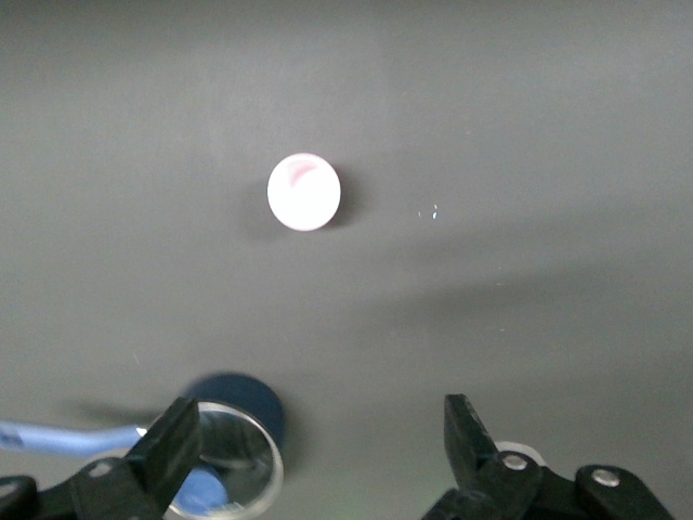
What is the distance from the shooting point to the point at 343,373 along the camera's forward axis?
580 millimetres

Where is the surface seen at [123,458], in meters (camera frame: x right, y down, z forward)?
(-0.062, 0.053, 0.114)

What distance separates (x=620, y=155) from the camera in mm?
503

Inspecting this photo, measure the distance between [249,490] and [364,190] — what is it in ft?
1.364

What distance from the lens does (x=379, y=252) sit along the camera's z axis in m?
0.536

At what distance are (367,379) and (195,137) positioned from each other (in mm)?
385

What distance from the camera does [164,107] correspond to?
0.493 metres

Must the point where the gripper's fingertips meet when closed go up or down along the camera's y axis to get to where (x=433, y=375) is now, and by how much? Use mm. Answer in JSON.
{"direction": "down", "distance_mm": 91}

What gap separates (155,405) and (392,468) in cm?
35.6

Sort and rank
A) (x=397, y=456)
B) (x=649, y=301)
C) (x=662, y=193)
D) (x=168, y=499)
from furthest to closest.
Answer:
(x=397, y=456) → (x=649, y=301) → (x=662, y=193) → (x=168, y=499)

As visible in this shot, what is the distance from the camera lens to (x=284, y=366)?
0.578 metres

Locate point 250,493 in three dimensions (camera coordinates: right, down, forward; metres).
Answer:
(-0.129, 0.297, 0.541)

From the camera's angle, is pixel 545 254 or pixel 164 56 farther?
pixel 545 254

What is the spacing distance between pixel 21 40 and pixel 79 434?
469mm

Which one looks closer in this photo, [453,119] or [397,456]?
[453,119]

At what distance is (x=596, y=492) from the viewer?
93 millimetres

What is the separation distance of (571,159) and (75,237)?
0.628m

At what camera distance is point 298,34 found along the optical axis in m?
0.472

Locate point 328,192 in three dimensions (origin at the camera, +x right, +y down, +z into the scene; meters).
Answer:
(-0.024, -0.083, 0.482)

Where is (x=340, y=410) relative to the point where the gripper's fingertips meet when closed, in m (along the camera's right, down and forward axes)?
(-0.003, 0.144, 0.431)

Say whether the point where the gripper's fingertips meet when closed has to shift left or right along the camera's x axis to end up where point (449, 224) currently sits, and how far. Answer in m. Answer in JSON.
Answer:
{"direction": "right", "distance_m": 0.136}

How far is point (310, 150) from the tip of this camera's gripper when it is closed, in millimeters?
397

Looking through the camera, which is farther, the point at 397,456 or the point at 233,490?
the point at 397,456

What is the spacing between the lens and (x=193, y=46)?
476mm

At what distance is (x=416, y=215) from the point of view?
523mm

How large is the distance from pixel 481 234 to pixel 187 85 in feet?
1.301

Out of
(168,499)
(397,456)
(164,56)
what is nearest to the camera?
(168,499)
